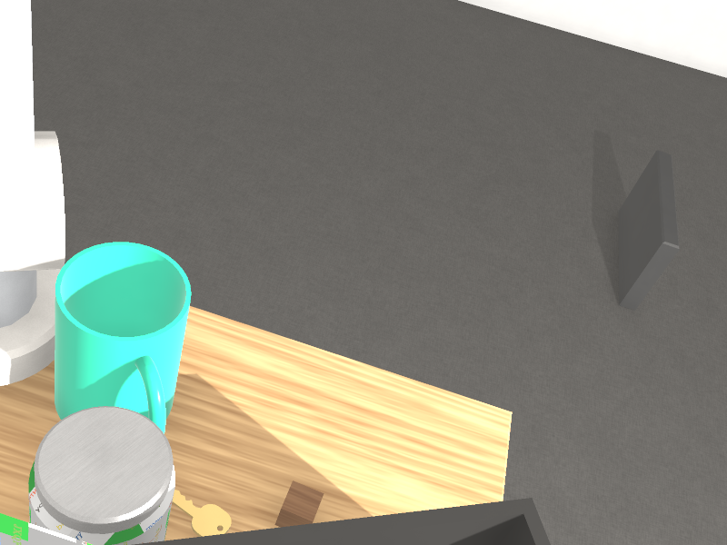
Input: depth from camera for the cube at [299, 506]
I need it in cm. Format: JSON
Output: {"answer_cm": 57.3}
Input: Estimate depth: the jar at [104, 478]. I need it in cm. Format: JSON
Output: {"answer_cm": 45.7}
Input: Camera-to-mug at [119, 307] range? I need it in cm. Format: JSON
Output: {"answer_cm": 60.8}
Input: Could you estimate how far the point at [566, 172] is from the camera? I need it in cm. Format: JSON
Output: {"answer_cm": 235.3}
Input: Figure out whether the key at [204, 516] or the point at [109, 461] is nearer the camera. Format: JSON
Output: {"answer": "point at [109, 461]"}
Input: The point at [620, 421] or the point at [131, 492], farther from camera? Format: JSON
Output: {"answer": "point at [620, 421]"}
